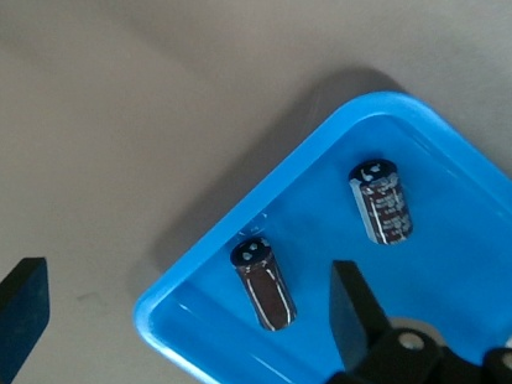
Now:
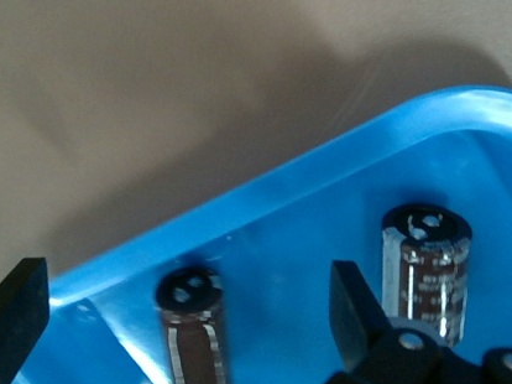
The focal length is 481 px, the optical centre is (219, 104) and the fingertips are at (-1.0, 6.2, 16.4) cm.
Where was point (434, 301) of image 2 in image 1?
[387, 212]
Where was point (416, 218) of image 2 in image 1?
[365, 170]
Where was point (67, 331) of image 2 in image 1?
[179, 307]
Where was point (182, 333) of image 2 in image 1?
[254, 280]
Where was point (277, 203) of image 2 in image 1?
[284, 184]
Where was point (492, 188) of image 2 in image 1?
[404, 140]
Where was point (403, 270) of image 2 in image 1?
[366, 200]
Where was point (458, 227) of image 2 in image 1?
[388, 167]
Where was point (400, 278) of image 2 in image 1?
[365, 205]
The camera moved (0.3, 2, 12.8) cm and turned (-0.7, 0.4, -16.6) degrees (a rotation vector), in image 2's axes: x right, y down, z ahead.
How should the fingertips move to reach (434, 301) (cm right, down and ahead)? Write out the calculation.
In image 1: (387, 212)
Lens distortion: small
Corrected for the turn = (387, 212) rotated by (0.7, -0.4, 16.6) degrees = (346, 248)
Parallax in x = 346 - 434 = -88 px
Pixels from centre = 346 - 219 = 127 px
Depth = (focal length × move right - pixels from centre × move ahead) / parallax = (481 × 0.3 - 127 × 12.8) / (-88) = (144.3 - 1625.6) / (-88) = -1481.3 / (-88) = 16.8 cm
Right of the camera ≈ 7.7 cm
Down from the camera ≈ 7.0 cm
From the fingertips = (right, down, depth) - fingertips = (7.7, 7.0, 16.8) - (-1.0, 6.2, 16.4) = (8.7, 0.8, 0.4) cm
Would closing now pinch that exact spot? no
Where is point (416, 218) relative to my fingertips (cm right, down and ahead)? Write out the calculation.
In image 1: (365, 170)
Lens distortion: small
Corrected for the turn = (365, 170) rotated by (0.7, -0.4, 16.6) degrees = (337, 202)
Parallax in x = 337 - 416 = -79 px
Pixels from centre = 337 - 219 = 118 px
Depth = (focal length × move right - pixels from centre × move ahead) / parallax = (481 × 0.3 - 118 × 12.8) / (-79) = (144.3 - 1510.4) / (-79) = -1366.1 / (-79) = 17.3 cm
Right of the camera = (x - centre x) × depth / focal length = (416 - 219) × 17.3 / 481 = 7.1 cm
Down from the camera = (y - centre y) × depth / focal length = (218 - 104) × 17.3 / 481 = 4.1 cm
From the fingertips = (right, down, depth) - fingertips = (7.1, 4.1, 17.3) - (-1.0, 6.2, 16.4) = (8.1, -2.1, 0.9) cm
Would closing now pinch that exact spot? no
